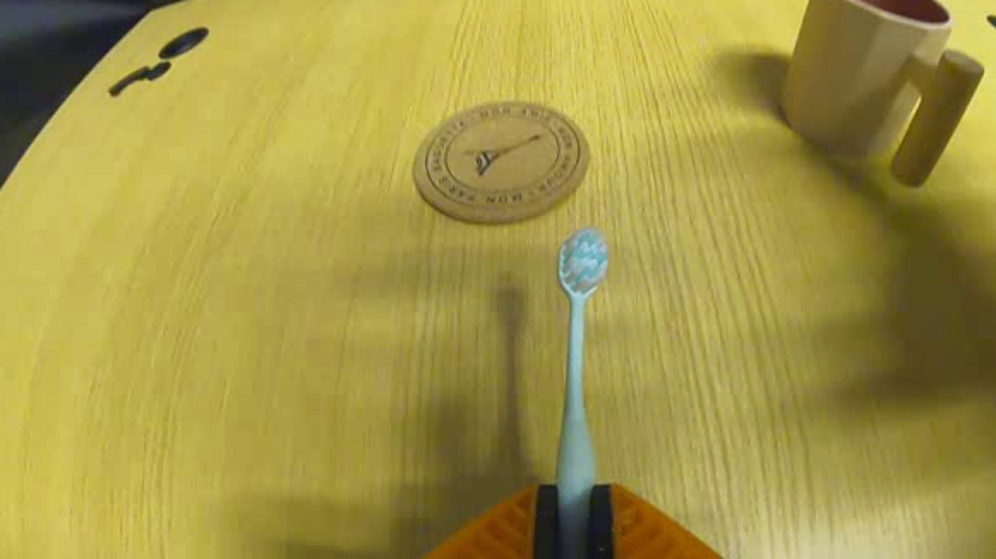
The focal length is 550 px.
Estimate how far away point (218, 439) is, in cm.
18.0
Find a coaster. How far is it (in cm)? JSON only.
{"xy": [501, 163], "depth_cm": 27.1}
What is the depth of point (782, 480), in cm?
17.3
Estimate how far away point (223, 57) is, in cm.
35.1
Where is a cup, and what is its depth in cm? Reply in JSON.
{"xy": [875, 95], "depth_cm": 23.4}
